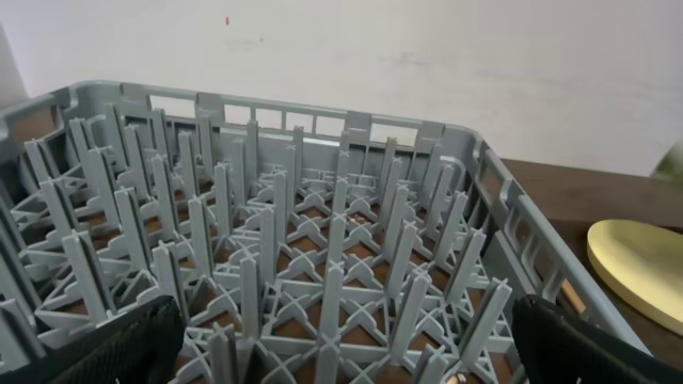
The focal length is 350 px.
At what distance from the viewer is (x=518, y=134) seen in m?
0.608

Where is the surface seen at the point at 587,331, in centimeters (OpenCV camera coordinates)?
(5.0, 2.9, 7.1)

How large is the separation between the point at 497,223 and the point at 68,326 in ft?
1.179

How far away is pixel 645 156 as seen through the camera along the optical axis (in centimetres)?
62.4

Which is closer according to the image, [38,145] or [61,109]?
[38,145]

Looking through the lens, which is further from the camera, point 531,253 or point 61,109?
point 61,109

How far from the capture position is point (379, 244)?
36.6 centimetres

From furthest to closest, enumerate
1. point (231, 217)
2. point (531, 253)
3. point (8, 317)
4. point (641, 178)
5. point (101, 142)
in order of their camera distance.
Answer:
point (641, 178) → point (101, 142) → point (231, 217) → point (531, 253) → point (8, 317)

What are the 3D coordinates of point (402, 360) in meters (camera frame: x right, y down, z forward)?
(0.043, 0.121, 0.249)

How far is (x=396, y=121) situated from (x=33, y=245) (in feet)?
1.269

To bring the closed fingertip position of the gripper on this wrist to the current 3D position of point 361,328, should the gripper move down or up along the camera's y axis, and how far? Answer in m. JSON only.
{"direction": "down", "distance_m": 0.074}

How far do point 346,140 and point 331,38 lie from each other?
0.199m

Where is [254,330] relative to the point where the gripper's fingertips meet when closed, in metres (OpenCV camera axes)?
(-0.062, 0.063, 0.147)

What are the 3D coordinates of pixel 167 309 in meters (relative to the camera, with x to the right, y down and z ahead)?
(-0.046, 0.031, 0.089)

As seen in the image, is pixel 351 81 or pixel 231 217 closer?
pixel 231 217

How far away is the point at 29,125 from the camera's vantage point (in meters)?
0.359

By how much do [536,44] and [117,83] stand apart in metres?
0.596

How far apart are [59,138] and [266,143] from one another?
22.8cm

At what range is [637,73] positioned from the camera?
55.2 centimetres

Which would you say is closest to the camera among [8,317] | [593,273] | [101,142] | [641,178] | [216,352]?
[216,352]

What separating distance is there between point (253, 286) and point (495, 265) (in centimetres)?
22.6

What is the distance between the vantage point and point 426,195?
0.442 meters

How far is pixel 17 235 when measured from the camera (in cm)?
29.6

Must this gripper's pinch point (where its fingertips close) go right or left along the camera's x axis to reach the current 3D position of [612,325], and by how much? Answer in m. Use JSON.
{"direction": "right", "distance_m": 0.151}

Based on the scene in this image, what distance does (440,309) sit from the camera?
11.40 inches

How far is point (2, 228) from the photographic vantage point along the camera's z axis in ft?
0.900

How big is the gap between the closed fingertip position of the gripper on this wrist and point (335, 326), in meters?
0.144
